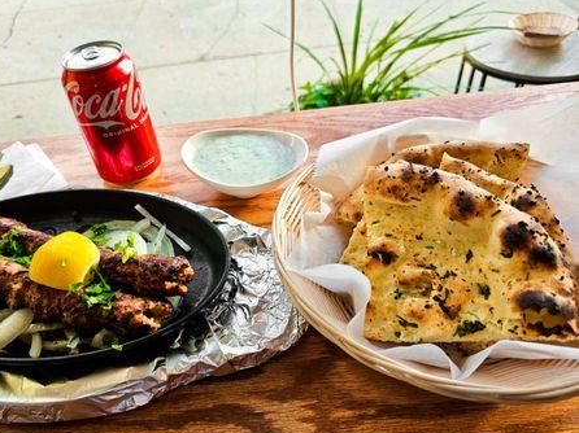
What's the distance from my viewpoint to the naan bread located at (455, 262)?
Its depth is about 21 inches.
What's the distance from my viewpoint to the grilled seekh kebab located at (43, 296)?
Its depth is about 23 inches.
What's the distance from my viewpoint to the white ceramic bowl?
Its depth is about 27 inches.
